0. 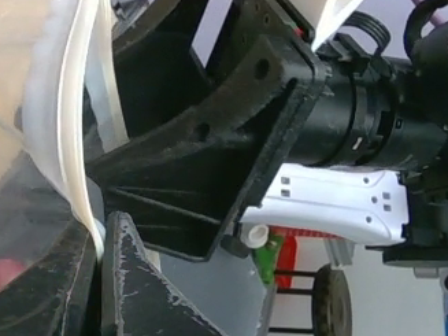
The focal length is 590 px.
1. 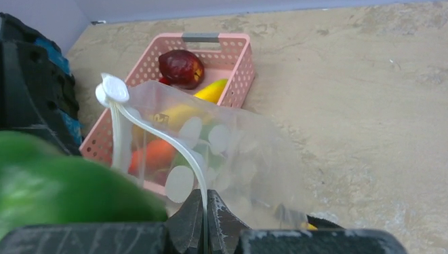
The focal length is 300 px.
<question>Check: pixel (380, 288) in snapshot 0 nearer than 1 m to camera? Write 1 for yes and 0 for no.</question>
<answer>0</answer>
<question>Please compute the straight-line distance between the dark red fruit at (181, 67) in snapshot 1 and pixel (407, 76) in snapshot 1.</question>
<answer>~0.368 m.</answer>
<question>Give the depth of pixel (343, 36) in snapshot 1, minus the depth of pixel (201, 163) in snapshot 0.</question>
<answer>0.311 m.</answer>
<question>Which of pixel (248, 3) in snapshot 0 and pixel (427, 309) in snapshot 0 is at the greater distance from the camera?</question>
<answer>Pixel (427, 309) in snapshot 0.</answer>
